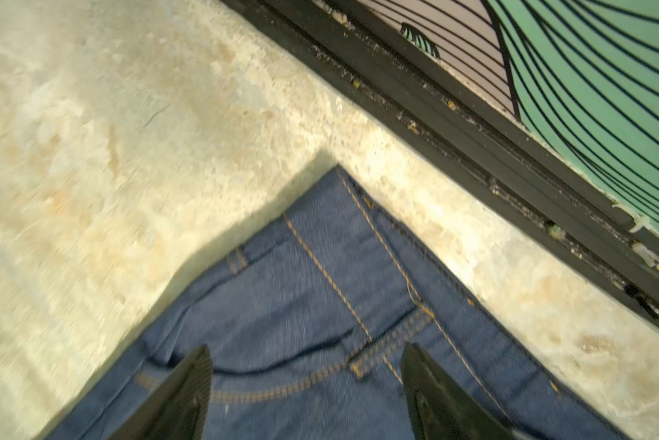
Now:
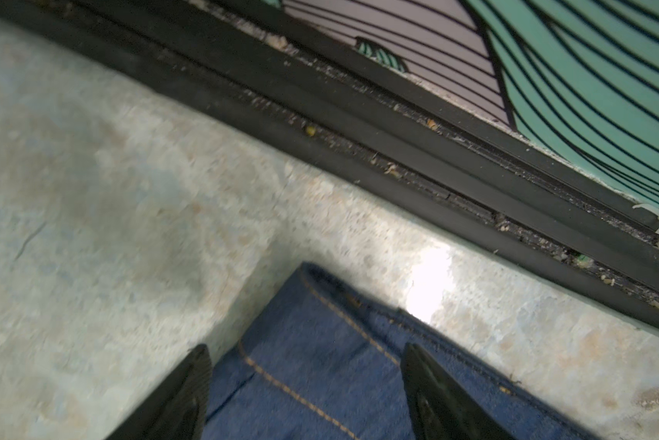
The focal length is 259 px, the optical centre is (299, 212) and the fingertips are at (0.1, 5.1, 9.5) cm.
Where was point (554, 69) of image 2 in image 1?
[548, 69]
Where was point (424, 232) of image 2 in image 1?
[428, 167]
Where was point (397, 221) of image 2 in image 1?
[410, 155]
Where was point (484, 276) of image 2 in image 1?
[469, 211]
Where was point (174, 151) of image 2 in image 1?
[263, 72]
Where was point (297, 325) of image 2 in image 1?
[327, 205]
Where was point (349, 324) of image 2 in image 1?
[363, 215]
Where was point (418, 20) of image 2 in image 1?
[450, 12]
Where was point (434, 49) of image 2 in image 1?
[460, 39]
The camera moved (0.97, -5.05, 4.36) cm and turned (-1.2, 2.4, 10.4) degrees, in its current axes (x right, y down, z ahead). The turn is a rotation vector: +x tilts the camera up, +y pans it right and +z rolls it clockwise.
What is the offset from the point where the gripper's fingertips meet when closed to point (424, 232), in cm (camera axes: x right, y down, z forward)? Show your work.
Match in image 1: (428, 167)
Lens distortion: small
With the camera's turn undone = (428, 167) rotated by (1.2, -2.4, -10.4) degrees = (405, 141)
Parallax in y = 141 − 232 = -91 px
Pixels from centre = 141 − 212 = -71 px
Depth = (focal length × move down − pixels from centre × move ahead) / parallax = (259 × (-5.05) − (-71) × 4.36) / (-91) = (-1307.95 − (-309.56)) / (-91) = -998.39 / (-91) = 11.0 cm
Right of the camera = (x − centre x) × depth / focal length = (424 − 299) × 11.0 / 259 = 5.3 cm
Down from the camera = (y − centre y) × depth / focal length = (232 − 212) × 11.0 / 259 = 0.8 cm
Offset = (right, down, depth) − fingertips = (5.3, 0.8, 11.0) − (0.1, 5.1, 9.5) = (5.2, -4.3, 1.5) cm
If I closed now, would that point be between the fingertips? no
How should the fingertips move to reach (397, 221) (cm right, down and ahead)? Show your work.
Match in image 1: (410, 155)
Lens distortion: small
With the camera's turn undone = (410, 155) rotated by (1.2, -2.4, -10.4) degrees = (386, 132)
Parallax in y = 132 − 221 = -89 px
Pixels from centre = 132 − 212 = -80 px
Depth = (focal length × move down − pixels from centre × move ahead) / parallax = (259 × (-5.05) − (-80) × 4.36) / (-89) = (-1307.95 − (-348.8)) / (-89) = -959.15 / (-89) = 10.8 cm
Right of the camera = (x − centre x) × depth / focal length = (397 − 299) × 10.8 / 259 = 4.1 cm
Down from the camera = (y − centre y) × depth / focal length = (221 − 212) × 10.8 / 259 = 0.4 cm
Offset = (right, down, depth) − fingertips = (4.1, 0.4, 10.8) − (0.1, 5.1, 9.5) = (4.0, -4.7, 1.3) cm
If I closed now, would that point be between the fingertips? no
